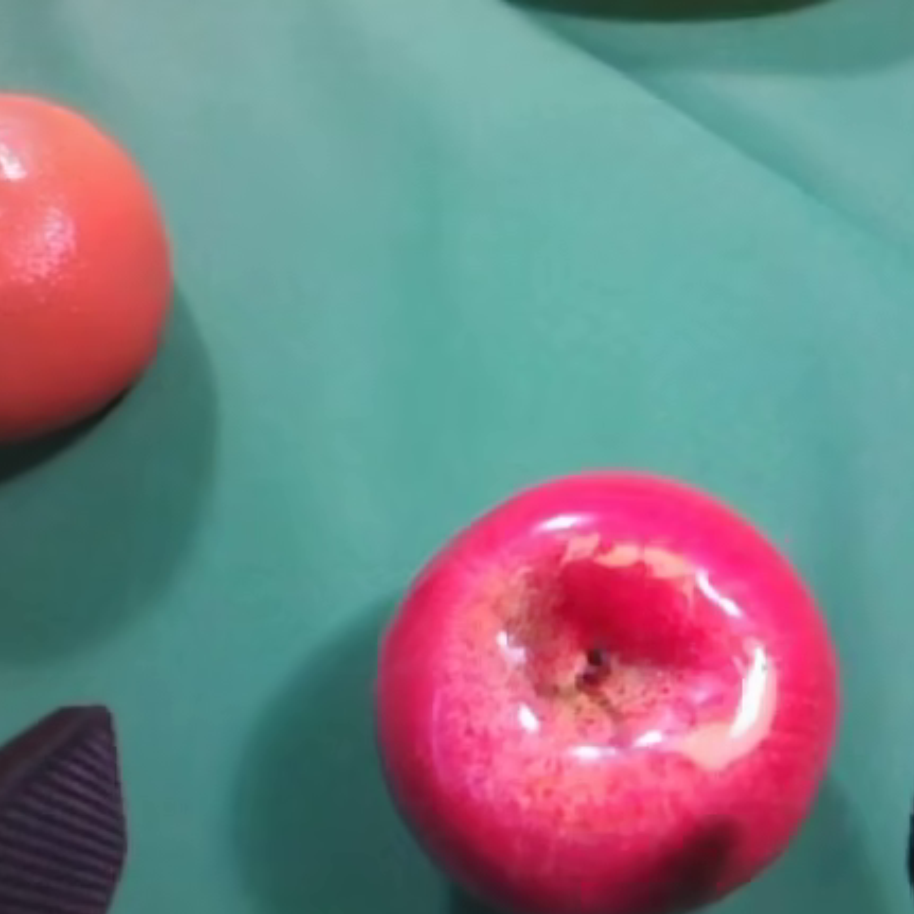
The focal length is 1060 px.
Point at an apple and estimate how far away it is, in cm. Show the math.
Position in the image: (609, 669)
Edge pixels: (411, 828), (800, 581)
Span in the image = √((800 − 411)² + (828 − 581)²) = 461 px
True span ≈ 7.4 cm
Distance from the camera = focal length × true span ÷ span in the image = 1060 × 7.4 ÷ 461 = 17.0 cm
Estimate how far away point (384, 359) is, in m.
0.25
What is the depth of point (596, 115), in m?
0.27
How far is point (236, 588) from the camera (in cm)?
24.0
